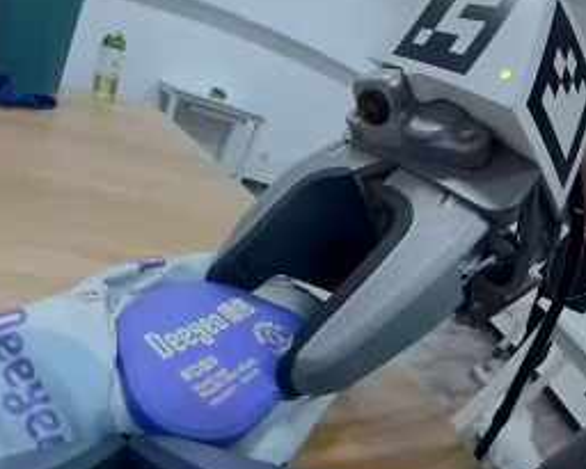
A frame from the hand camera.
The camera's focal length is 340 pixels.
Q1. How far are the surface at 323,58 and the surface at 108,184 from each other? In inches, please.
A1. ~138.6 in.

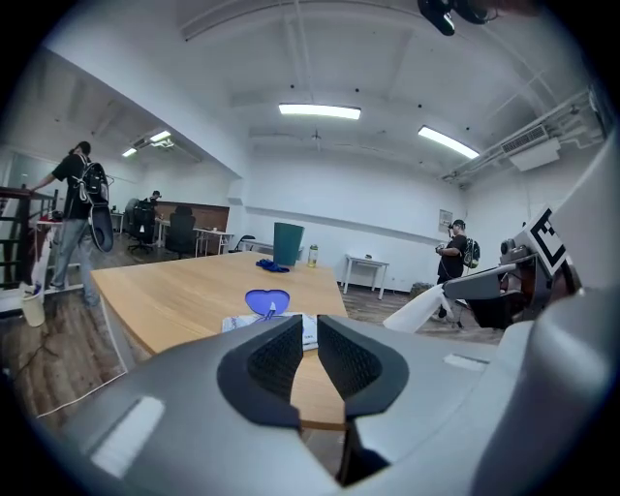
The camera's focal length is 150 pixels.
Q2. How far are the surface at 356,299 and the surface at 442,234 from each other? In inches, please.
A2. ~109.8 in.

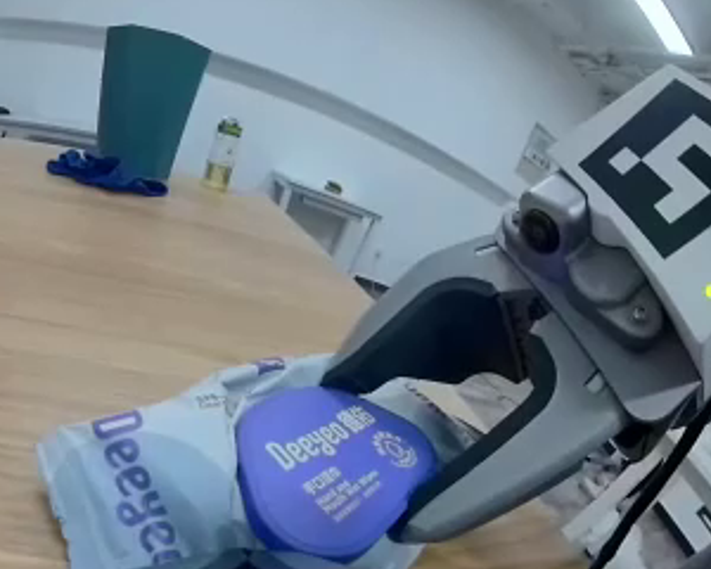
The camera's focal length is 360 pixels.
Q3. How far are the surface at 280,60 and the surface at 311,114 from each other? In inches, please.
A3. ~19.1 in.

